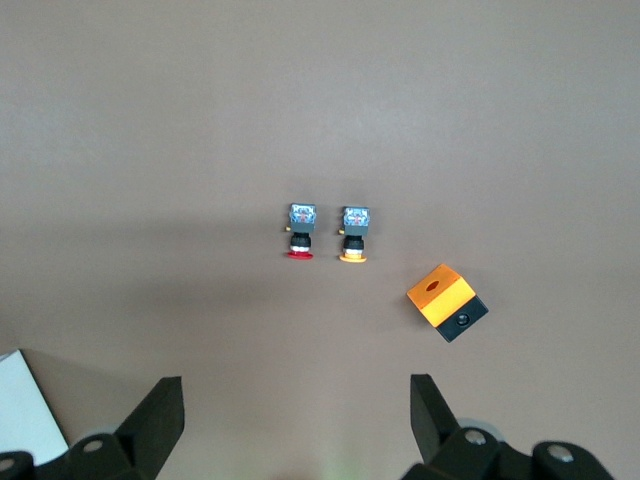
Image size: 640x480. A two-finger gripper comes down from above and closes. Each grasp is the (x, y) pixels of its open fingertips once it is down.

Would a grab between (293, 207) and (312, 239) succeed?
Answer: No

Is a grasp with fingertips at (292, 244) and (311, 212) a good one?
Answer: No

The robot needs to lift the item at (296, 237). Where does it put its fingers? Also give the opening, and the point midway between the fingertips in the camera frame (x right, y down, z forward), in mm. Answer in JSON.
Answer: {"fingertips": [[283, 229], [319, 230]], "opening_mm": 51, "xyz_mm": [-29, -17, 553]}

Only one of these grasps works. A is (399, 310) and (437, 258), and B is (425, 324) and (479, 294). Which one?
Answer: B

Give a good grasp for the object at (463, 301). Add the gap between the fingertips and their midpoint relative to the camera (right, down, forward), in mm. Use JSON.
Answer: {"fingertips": [[422, 323], [472, 282]], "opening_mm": 90, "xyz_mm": [176, 87, 545]}

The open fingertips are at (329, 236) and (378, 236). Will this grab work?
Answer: Yes

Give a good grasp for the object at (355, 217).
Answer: [[335, 231], [371, 233]]

